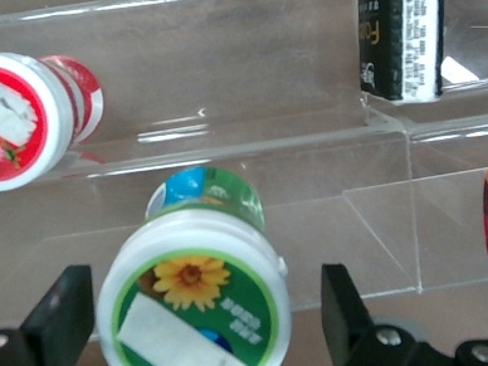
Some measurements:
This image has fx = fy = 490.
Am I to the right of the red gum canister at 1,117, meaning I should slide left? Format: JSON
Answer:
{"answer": true}
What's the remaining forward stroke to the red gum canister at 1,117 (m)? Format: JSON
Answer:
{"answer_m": 0.036}
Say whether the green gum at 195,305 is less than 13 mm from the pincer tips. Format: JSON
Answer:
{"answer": false}
